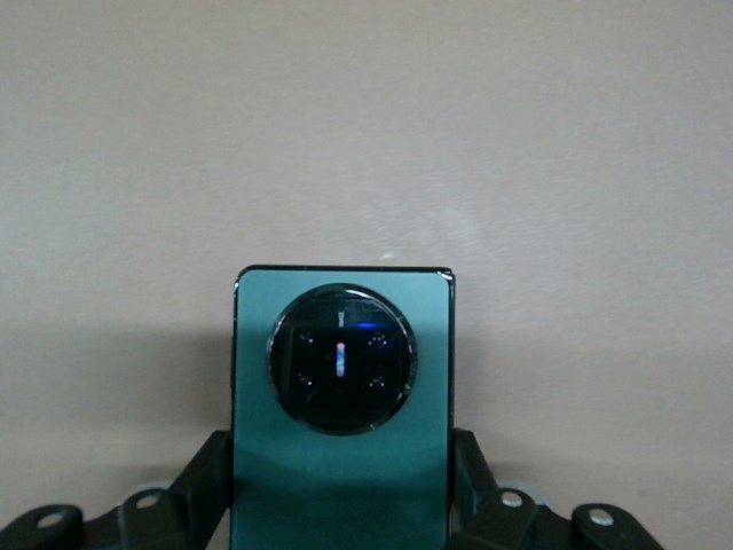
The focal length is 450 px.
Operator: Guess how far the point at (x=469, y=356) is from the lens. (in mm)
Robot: Maybe 153 mm.
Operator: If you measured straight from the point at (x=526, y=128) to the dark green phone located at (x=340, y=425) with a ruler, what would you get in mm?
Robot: The distance is about 119 mm.
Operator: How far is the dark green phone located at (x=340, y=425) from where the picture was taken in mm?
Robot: That's 131 mm.
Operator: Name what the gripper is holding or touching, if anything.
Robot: A teal smartphone
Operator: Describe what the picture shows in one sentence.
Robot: A teal smartphone with a large round black camera module is seen from the back between two black gripper fingers, against a plain light grey-beige surface.
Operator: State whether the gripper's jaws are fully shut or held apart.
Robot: Held apart
